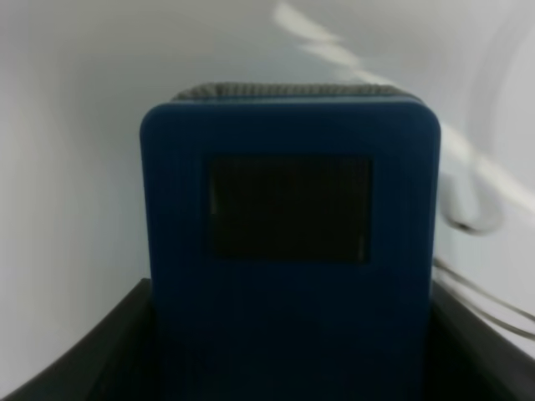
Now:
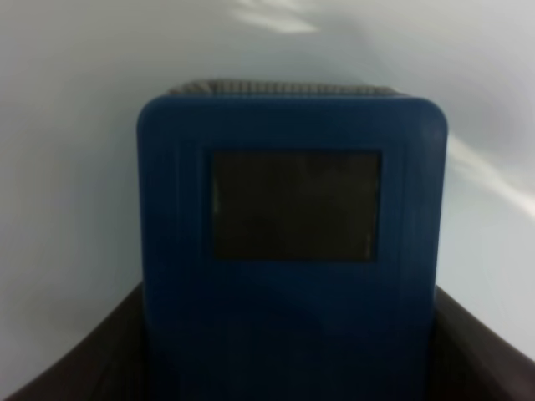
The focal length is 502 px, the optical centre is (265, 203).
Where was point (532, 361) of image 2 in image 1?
on the gripper
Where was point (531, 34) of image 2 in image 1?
out of view
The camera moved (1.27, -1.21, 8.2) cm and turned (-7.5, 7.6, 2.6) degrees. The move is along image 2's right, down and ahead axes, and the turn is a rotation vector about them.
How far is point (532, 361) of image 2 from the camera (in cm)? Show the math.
Same point in image 1: it moves with the camera, so can't triangulate
Depth by eye ≈ 9.2 cm
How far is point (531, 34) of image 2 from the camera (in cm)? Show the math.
Same point in image 1: out of view, so can't triangulate
Depth by eye ≈ 14.7 cm
